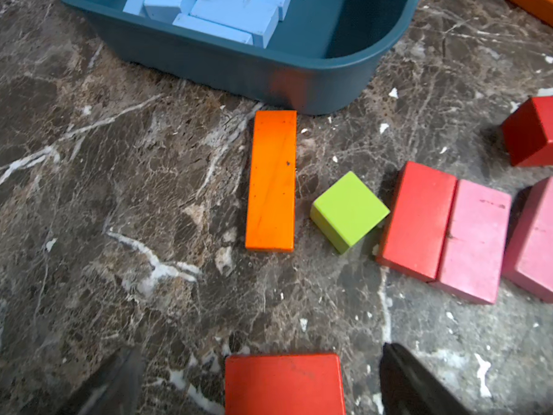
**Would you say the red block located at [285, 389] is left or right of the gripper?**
right

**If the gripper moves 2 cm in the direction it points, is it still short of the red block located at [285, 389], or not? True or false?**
true

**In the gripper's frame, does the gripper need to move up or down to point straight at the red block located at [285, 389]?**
down

